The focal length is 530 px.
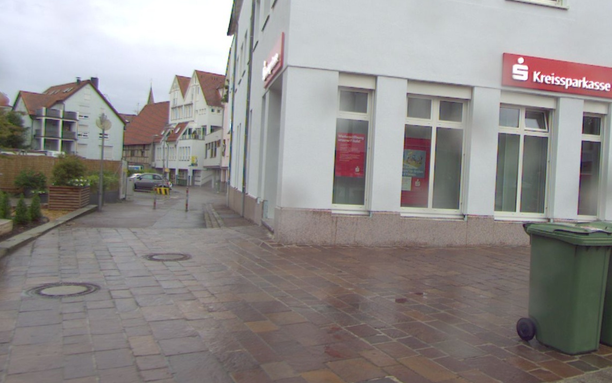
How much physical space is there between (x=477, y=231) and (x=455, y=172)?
50.1 inches

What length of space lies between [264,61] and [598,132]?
782cm

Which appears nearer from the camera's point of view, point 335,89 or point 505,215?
point 335,89

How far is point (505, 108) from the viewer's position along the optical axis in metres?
11.5

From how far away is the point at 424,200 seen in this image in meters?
10.9

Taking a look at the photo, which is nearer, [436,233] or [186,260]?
[186,260]

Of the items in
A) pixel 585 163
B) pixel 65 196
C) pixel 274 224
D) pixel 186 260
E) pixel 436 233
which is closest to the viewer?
pixel 186 260

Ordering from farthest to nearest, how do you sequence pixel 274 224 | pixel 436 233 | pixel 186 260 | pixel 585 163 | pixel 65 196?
1. pixel 65 196
2. pixel 585 163
3. pixel 436 233
4. pixel 274 224
5. pixel 186 260

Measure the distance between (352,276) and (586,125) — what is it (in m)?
6.55

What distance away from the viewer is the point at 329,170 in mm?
10341

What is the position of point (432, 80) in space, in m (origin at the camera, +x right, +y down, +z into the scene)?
(2.60, -2.20, 10.72)

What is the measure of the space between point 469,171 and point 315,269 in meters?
3.79

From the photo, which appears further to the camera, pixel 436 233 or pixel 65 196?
pixel 65 196

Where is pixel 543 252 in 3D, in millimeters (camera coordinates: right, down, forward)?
(2114, 523, 4558)

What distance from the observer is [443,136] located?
11.3 metres

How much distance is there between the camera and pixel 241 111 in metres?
20.3

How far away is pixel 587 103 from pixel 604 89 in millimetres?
440

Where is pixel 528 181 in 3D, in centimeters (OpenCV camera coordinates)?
(511, -21, 1180)

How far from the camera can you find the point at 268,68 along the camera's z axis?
11807mm

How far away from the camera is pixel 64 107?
8278 centimetres

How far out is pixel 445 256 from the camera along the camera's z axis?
10.8 m

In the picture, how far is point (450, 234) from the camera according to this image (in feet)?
35.6

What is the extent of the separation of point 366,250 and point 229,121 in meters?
18.0
